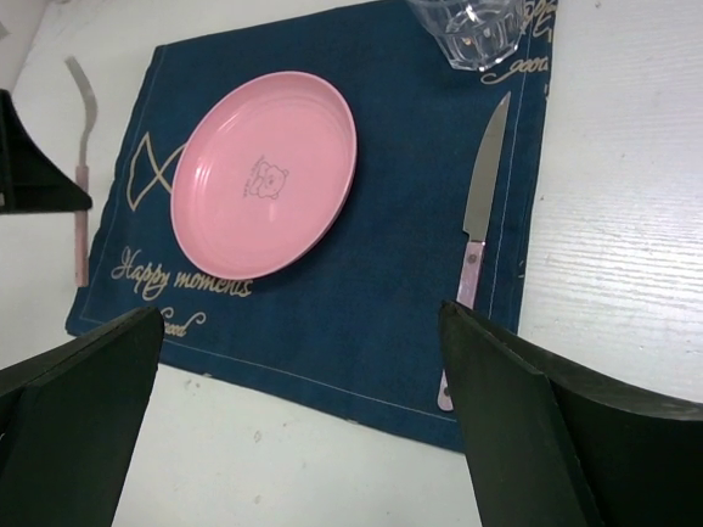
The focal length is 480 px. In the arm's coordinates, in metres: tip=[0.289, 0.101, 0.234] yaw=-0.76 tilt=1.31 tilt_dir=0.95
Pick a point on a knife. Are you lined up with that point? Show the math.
Knife: pixel (488, 157)
Going straight down, the gripper lands at: (460, 387)
Error right in the picture ≈ 0.044 m
Error up in the picture ≈ 0.160 m
Picture right, in the arm's axes = (cos(yaw), sin(yaw)) = (cos(-0.76), sin(-0.76)) = (0.725, -0.689)
Picture up, in the arm's axes = (-sin(yaw), cos(yaw)) = (0.689, 0.725)
Move = error right * picture right + error up * picture up = 0.044 * (0.725, -0.689) + 0.160 * (0.689, 0.725) = (0.142, 0.086) m
Target = tip + move = (0.289, 0.101) + (0.142, 0.086) = (0.431, 0.187) m
Length of the move = sqrt(0.142^2 + 0.086^2) = 0.166 m
Lined up (within 0.02 m)? 0.166 >= 0.02, so no
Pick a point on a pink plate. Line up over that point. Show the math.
Pink plate: pixel (266, 166)
Going straight down, the gripper lands at: (460, 387)
Error right in the picture ≈ -0.149 m
Error up in the picture ≈ 0.210 m
Picture right, in the arm's axes = (cos(yaw), sin(yaw)) = (cos(-0.76), sin(-0.76)) = (0.725, -0.689)
Picture up, in the arm's axes = (-sin(yaw), cos(yaw)) = (0.689, 0.725)
Move = error right * picture right + error up * picture up = -0.149 * (0.725, -0.689) + 0.210 * (0.689, 0.725) = (0.037, 0.255) m
Target = tip + move = (0.289, 0.101) + (0.037, 0.255) = (0.326, 0.356) m
Length of the move = sqrt(0.037^2 + 0.255^2) = 0.258 m
Lined up to begin with (within 0.02 m)? 0.258 >= 0.02, so no
